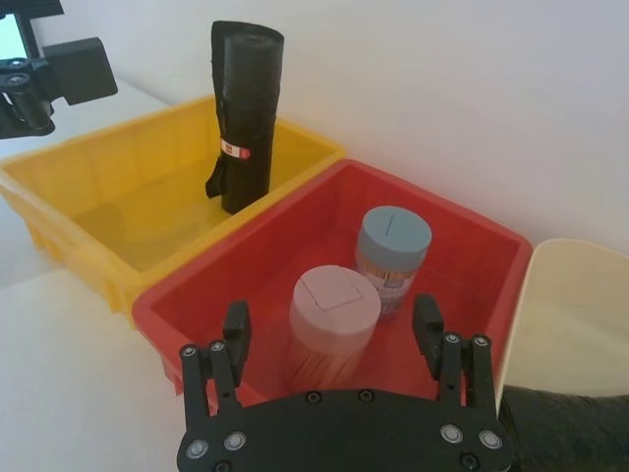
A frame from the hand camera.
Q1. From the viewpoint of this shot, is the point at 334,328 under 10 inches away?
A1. yep

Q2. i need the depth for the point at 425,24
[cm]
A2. about 30.7 centimeters

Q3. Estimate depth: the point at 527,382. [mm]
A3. about 281 millimeters

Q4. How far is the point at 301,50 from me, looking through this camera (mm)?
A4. about 384 millimeters

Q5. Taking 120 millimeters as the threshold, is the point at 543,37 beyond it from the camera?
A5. yep

